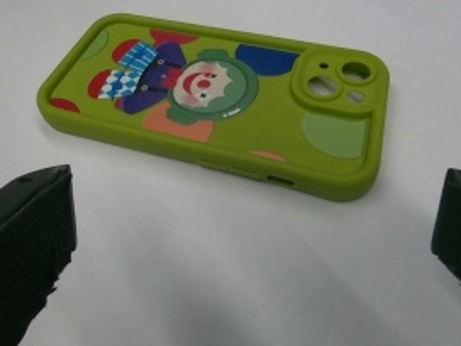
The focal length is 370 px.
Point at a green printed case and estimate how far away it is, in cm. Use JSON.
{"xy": [255, 106], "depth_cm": 15.8}
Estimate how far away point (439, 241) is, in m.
0.09
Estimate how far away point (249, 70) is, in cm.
17.0
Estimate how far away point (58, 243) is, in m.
0.08
